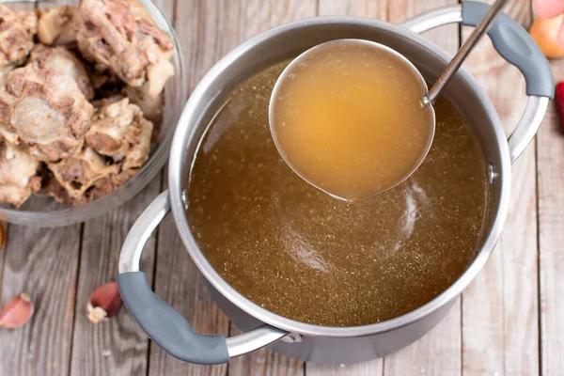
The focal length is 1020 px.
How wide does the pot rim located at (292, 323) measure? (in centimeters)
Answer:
19.9 centimeters
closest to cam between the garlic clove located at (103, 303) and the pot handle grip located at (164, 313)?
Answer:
the pot handle grip
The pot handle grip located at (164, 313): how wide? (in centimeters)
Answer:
2.1 centimeters
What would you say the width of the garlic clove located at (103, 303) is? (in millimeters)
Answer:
22 millimeters
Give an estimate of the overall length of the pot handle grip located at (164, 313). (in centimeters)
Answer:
9.0 centimeters
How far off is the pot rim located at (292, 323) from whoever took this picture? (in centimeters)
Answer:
58.4 centimeters
